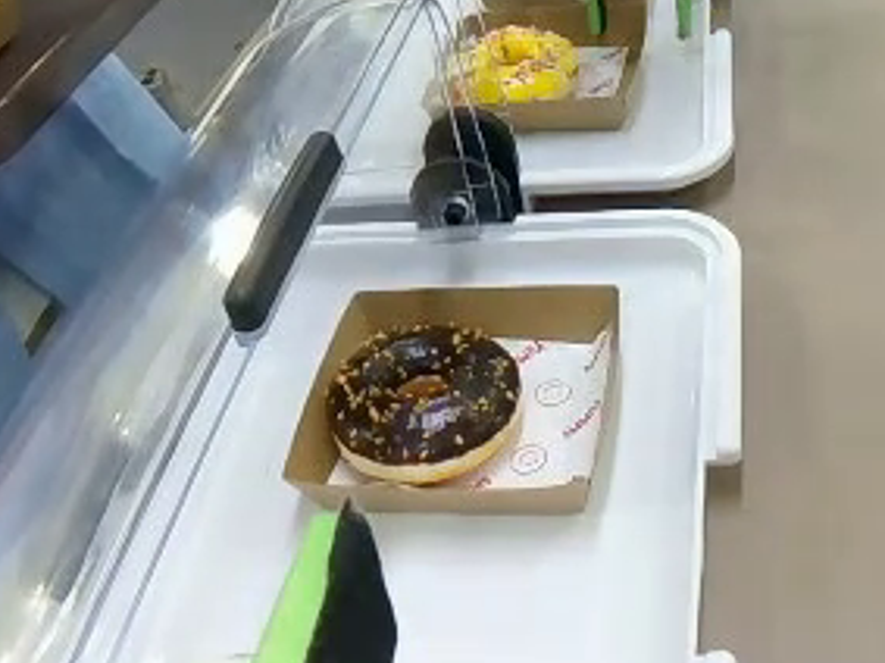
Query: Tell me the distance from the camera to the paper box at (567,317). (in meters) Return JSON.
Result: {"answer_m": 0.571}
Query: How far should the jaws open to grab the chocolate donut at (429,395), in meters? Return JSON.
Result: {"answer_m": 0.090}
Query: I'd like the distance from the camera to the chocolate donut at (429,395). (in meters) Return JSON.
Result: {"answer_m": 0.523}
